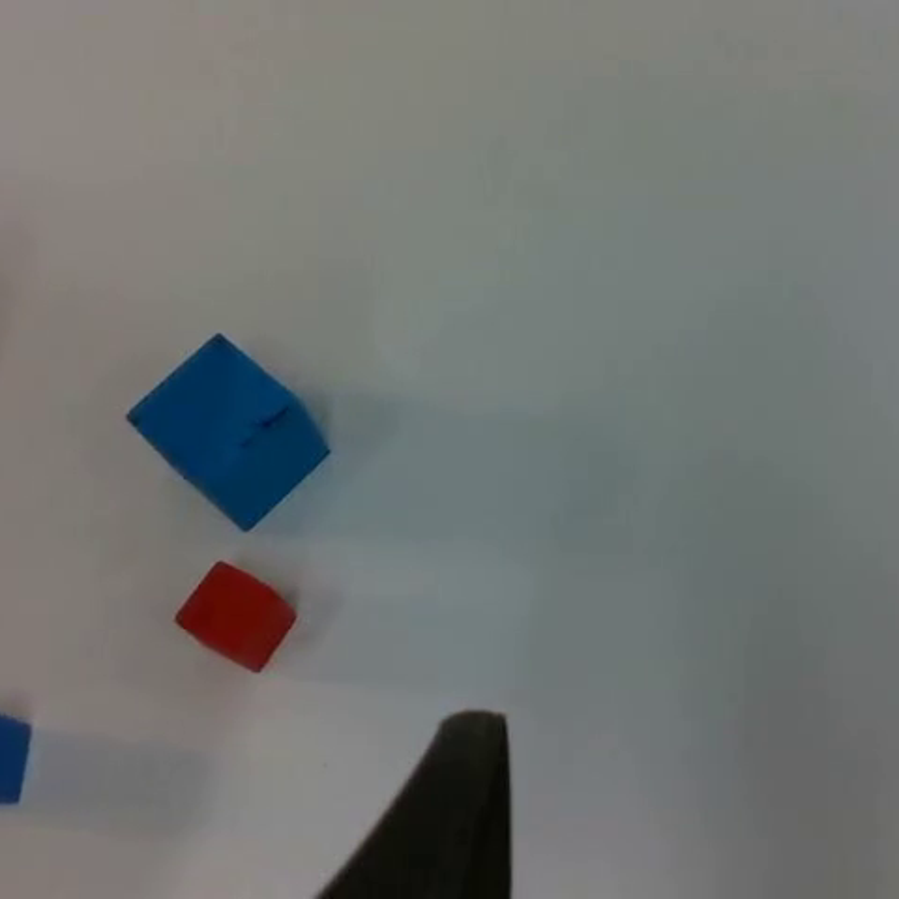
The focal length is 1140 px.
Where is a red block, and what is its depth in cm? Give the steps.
Position in the image: (231, 613)
Edges: (196, 588), (279, 643)
Span in pixels = sqrt((279 - 196)^2 + (643 - 588)^2) = 100 px
True span ≈ 3.8 cm
Depth = focal length * true span / span in pixels = 1140 * 3.8 / 100 = 43.3 cm
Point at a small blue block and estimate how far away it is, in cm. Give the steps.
Position in the image: (231, 429)
Edges: (176, 371), (289, 489)
Span in pixels = sqrt((289 - 176)^2 + (489 - 371)^2) = 163 px
True span ≈ 6.5 cm
Depth = focal length * true span / span in pixels = 1140 * 6.5 / 163 = 45.5 cm
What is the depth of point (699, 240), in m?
0.52
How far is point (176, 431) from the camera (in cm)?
44.1
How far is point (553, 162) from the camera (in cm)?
54.8
